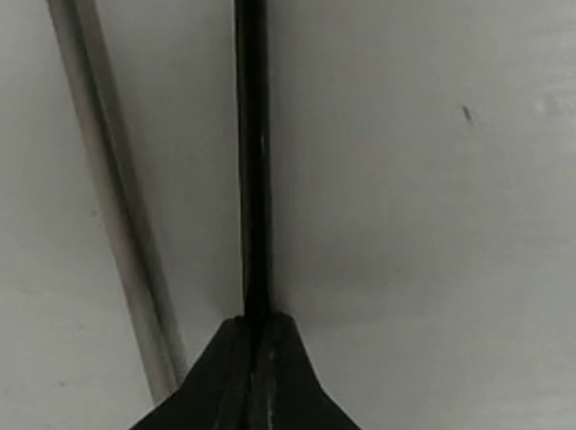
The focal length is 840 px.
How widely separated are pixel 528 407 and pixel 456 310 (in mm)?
26

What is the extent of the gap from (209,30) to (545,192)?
0.056 metres

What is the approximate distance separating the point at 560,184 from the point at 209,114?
5.4 cm

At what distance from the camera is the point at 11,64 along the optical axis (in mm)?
129

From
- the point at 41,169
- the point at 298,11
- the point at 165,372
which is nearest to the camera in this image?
the point at 298,11

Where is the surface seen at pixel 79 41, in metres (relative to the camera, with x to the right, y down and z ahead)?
(-0.031, -0.026, 0.125)

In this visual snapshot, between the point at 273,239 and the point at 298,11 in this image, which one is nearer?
the point at 298,11

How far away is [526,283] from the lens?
13.7 cm

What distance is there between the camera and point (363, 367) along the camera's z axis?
0.501ft

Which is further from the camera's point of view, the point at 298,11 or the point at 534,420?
the point at 534,420

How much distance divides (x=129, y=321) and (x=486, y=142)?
0.074 m

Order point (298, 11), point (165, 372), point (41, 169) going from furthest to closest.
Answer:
point (165, 372)
point (41, 169)
point (298, 11)

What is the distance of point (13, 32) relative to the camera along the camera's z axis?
0.414ft

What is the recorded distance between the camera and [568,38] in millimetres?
113

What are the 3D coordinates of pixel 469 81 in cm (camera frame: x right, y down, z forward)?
(2.6, -1.9, 11.9)

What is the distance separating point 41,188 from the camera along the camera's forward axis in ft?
0.465

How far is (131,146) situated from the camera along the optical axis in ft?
0.441

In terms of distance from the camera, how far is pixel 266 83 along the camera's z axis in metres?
0.124

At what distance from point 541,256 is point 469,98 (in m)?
0.030

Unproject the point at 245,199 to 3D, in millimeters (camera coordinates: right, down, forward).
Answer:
(-7, -3, 136)

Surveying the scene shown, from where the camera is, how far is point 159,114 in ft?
0.427

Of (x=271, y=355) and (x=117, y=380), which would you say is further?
(x=117, y=380)

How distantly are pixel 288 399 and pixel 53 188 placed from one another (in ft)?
0.205
